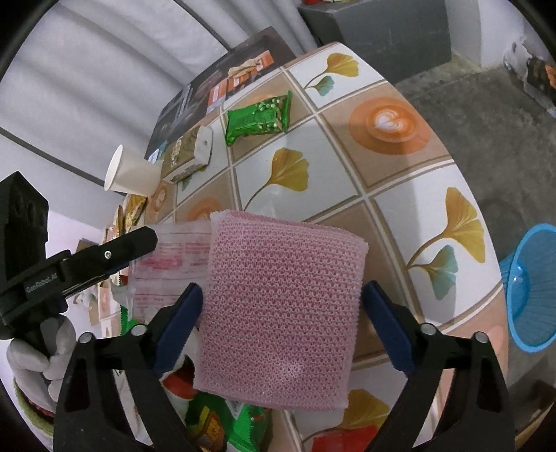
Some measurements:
closest to cam between the spot at [123, 227] and the spot at [246, 312]?
=> spot at [246, 312]
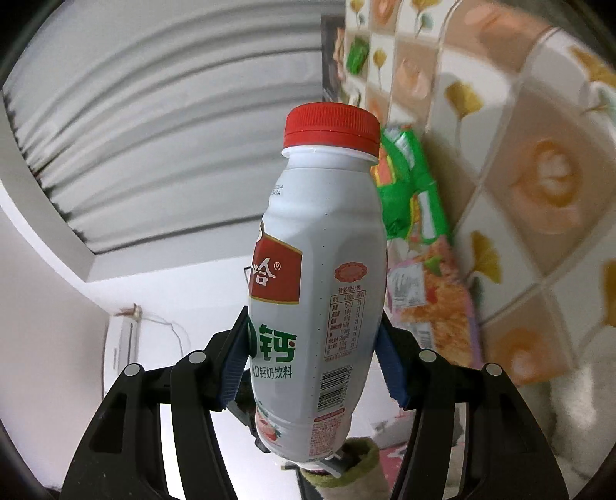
closest to cam between the spot at [510, 319] and the spot at [177, 163]?
=> spot at [510, 319]
